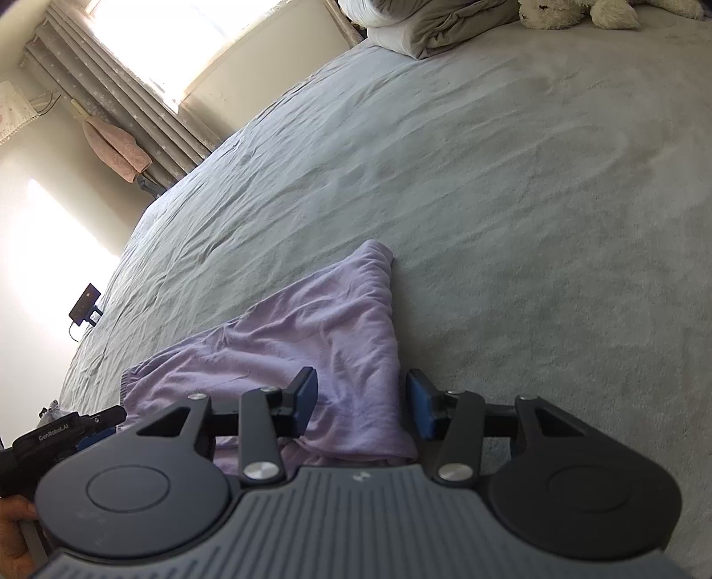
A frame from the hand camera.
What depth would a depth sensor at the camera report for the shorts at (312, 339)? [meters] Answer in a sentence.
The depth of the shorts at (312, 339) is 0.181 meters.
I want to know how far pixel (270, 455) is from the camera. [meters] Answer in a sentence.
The camera is separated from pixel (270, 455) by 0.063 meters.
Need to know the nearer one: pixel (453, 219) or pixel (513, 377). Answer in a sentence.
Of pixel (453, 219) and pixel (513, 377), nearest the camera position is pixel (513, 377).
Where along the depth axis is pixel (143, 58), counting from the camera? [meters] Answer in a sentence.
Looking through the camera, pixel (143, 58) is about 1.637 meters away.
